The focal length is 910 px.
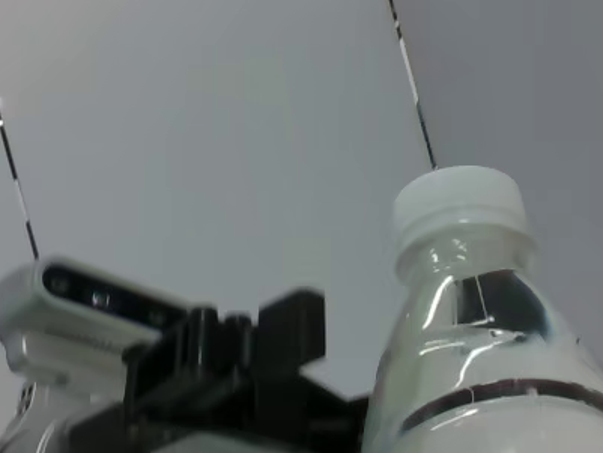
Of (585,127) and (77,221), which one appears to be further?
(77,221)

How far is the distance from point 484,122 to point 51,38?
400mm

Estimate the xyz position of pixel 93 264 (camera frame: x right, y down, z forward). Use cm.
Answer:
(-18.9, 3.4, 82.8)

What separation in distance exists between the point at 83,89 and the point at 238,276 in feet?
0.741

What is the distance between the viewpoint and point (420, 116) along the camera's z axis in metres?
0.943

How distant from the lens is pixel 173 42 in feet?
2.823

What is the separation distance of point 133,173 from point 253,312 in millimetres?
175

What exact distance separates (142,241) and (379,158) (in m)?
0.258

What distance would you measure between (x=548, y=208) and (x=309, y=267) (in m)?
0.242

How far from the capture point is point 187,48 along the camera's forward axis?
0.864 meters

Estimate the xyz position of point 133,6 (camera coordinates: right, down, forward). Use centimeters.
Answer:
(-15.7, -20.5, 84.8)

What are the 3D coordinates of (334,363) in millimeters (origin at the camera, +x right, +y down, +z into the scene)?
(33, 136, 903)

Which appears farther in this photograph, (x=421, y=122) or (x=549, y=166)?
(x=421, y=122)

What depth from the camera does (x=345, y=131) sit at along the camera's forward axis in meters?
0.920

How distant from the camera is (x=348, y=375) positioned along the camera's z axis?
90.7cm

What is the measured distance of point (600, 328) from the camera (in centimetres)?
75.7

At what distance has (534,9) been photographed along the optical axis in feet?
2.339

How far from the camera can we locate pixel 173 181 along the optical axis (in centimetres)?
85.6

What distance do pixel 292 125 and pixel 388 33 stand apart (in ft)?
0.476

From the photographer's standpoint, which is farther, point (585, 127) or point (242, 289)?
point (242, 289)

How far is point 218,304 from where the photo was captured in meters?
0.867
